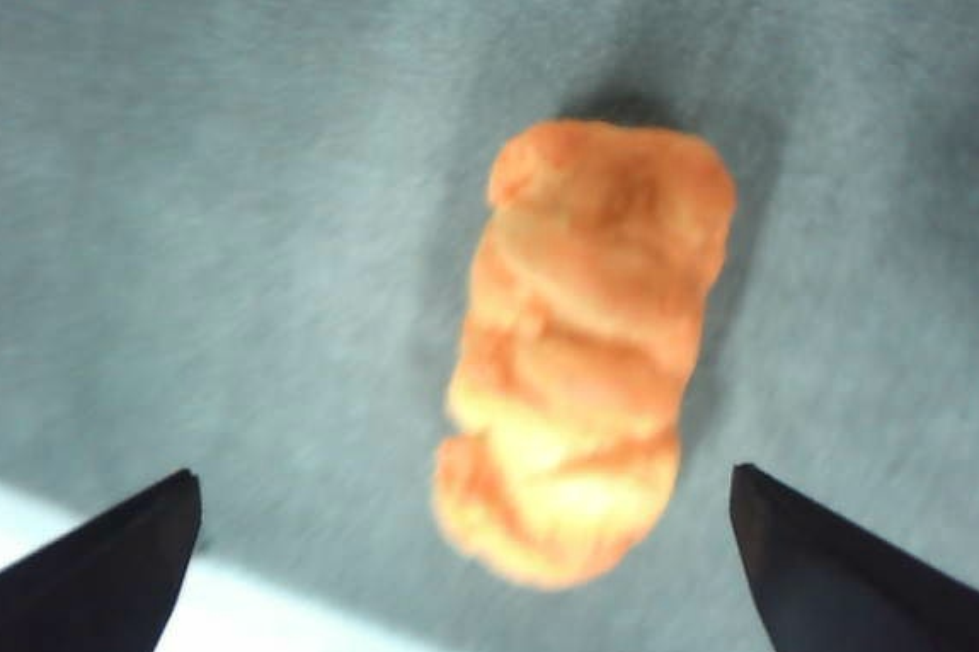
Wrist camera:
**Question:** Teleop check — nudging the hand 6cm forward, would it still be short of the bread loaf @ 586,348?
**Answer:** no

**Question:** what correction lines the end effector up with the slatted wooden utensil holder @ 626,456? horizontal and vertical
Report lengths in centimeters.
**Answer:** not in the image

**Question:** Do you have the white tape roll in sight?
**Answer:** no

